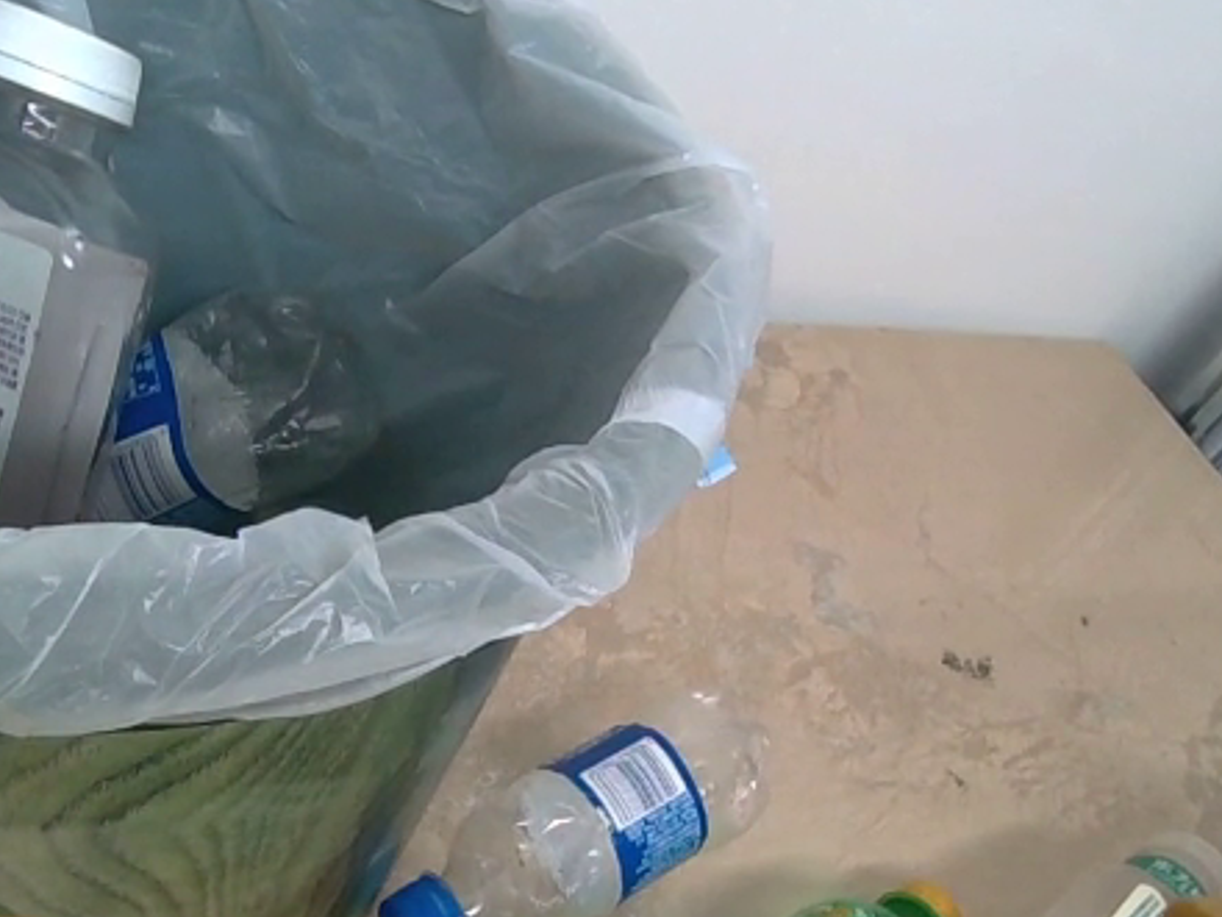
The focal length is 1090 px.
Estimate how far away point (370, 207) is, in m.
0.30
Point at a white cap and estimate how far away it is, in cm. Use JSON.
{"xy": [15, 43], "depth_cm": 24.9}
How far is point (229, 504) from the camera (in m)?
0.32
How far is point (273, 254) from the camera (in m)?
0.32
